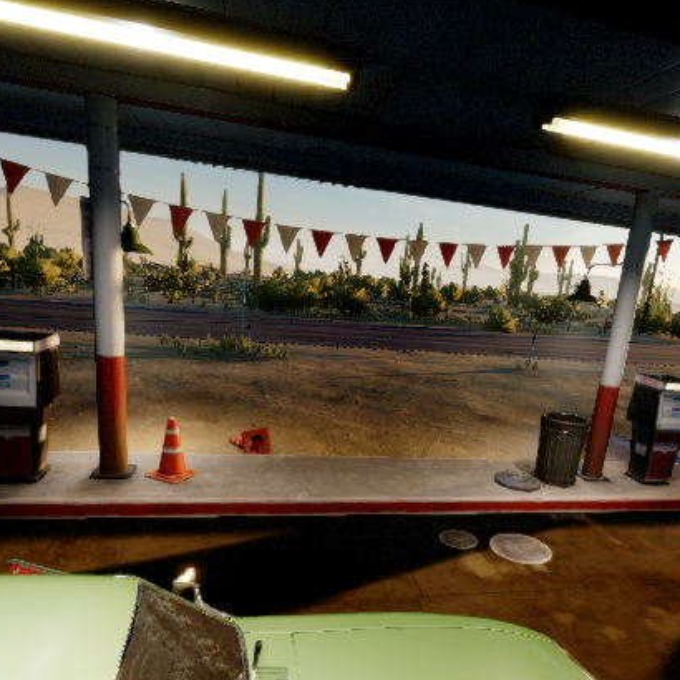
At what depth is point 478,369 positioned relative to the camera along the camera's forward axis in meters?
15.4

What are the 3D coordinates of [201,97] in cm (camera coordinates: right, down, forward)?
(-130, -232, 585)

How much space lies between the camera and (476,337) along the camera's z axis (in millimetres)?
23382

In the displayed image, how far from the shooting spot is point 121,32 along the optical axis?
413 cm

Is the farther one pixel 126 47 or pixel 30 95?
pixel 30 95

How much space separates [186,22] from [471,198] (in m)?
5.54

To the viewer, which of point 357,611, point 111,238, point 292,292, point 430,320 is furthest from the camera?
point 430,320

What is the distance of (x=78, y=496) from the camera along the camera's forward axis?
5652 millimetres

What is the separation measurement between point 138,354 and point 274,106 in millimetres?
9452

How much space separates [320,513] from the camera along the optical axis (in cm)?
592

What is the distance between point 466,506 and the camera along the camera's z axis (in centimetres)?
614

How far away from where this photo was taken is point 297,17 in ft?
13.0

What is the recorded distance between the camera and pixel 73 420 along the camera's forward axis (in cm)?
865

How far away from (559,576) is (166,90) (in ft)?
20.1

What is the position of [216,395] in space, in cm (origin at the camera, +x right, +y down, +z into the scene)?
(-234, 115, 1064)

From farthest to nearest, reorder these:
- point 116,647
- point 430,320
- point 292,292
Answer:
point 430,320 → point 292,292 → point 116,647

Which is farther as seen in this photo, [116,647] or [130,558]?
[130,558]

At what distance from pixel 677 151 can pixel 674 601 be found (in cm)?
425

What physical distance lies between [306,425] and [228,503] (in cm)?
359

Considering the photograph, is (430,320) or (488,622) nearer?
(488,622)

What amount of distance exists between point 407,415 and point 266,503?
197 inches

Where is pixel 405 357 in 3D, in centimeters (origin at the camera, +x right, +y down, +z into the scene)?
(209, 62, 1641)

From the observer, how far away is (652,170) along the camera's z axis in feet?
21.0
